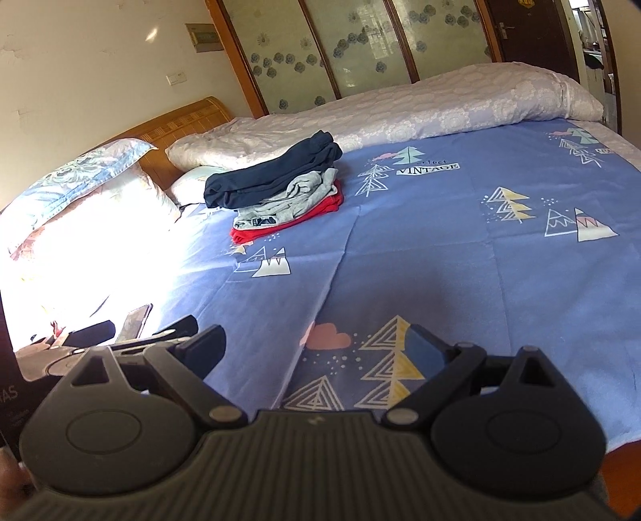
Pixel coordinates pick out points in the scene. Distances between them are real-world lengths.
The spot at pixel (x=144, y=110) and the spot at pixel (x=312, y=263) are 159 centimeters apart.
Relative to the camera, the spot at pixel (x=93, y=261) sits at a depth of 74 centimeters.
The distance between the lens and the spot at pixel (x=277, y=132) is 147 centimeters.
